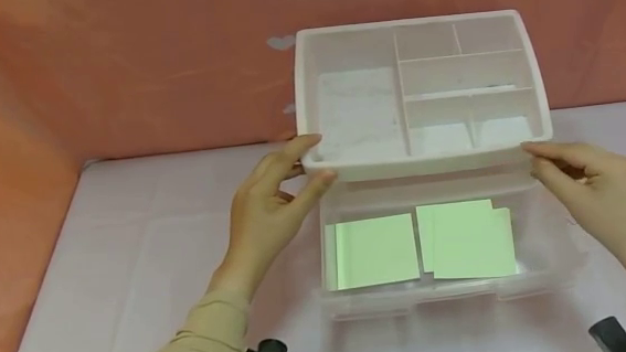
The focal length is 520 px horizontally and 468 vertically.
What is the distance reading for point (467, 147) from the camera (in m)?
0.490

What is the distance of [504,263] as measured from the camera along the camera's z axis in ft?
1.547

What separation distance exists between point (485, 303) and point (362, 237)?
0.655 ft

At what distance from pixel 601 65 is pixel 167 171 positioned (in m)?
0.645

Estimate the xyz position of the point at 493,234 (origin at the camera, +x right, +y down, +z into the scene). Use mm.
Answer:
(172, 65, 486)

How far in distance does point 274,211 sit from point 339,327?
8.50 inches

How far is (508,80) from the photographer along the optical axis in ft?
1.718

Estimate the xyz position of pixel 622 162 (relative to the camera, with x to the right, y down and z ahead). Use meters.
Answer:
(0.232, -0.009, 0.359)

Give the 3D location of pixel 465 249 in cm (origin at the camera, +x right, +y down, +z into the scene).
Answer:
(14.3, 7.8, 48.6)

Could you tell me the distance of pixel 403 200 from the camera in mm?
523

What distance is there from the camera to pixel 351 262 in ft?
1.665

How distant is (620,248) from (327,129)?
304 millimetres

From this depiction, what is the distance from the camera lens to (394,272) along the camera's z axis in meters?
0.492

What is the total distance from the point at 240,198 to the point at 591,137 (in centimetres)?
50.8

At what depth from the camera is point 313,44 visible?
0.545m

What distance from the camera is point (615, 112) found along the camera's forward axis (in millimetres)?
713

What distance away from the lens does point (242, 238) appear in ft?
1.572

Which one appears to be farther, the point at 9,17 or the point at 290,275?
the point at 290,275

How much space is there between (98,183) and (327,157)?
435mm
